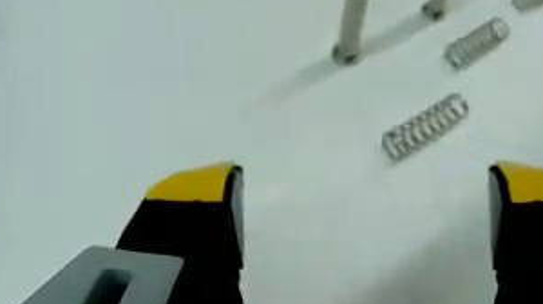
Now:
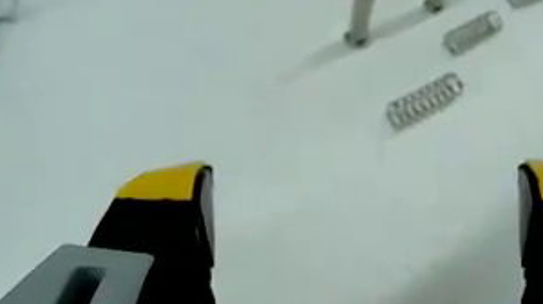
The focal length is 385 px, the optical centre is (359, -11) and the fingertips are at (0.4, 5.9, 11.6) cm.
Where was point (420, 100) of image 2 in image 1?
[420, 127]
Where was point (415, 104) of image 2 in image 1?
[414, 131]
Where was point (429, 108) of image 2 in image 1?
[430, 135]
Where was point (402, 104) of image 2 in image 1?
[400, 132]
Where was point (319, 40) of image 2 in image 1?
[306, 57]
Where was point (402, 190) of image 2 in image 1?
[402, 231]
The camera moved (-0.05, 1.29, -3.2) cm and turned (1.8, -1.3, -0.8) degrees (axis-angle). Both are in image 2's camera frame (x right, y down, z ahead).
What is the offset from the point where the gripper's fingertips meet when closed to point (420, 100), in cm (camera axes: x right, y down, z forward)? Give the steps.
In image 1: (420, 127)
Lens distortion: small
Without the rotation = (420, 127) rotated by (-1.8, 1.3, 0.8) degrees = (428, 142)
Disparity in y = 142 - 100 = 42 px
Pixels from centre = 142 - (-11) = 153 px
Depth = (focal length * move down - pixels from centre * move ahead) / disparity = (385 * 1.29 - 153 * (-3.2)) / 42 = (496.65 - (-489.6)) / 42 = 986.25 / 42 = 23.5 cm
Right of the camera ~ 3.9 cm
Down from the camera ~ 7.1 cm
From the fingertips = (right, down, depth) - fingertips = (3.9, 7.1, 23.5) - (0.4, 5.9, 11.6) = (3.5, 1.2, 11.9) cm
Between the fingers? no
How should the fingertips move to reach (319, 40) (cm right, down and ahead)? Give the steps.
In image 1: (306, 57)
Lens distortion: small
Without the rotation = (306, 57) rotated by (-1.8, 1.3, 0.8) degrees = (314, 69)
Disparity in y = 69 - 40 = 29 px
Pixels from centre = 69 - (-11) = 80 px
Depth = (focal length * move down - pixels from centre * move ahead) / disparity = (385 * 1.29 - 80 * (-3.2)) / 29 = (496.65 - (-256)) / 29 = 752.65 / 29 = 26.0 cm
Right of the camera = (x - centre x) * depth / focal length = (319 - 359) * 26.0 / 385 = -2.7 cm
Down from the camera = (y - centre y) * depth / focal length = (40 - (-11)) * 26.0 / 385 = 3.4 cm
From the fingertips = (right, down, depth) - fingertips = (-2.7, 3.4, 26.0) - (0.4, 5.9, 11.6) = (-3.1, -2.5, 14.4) cm
Between the fingers? no
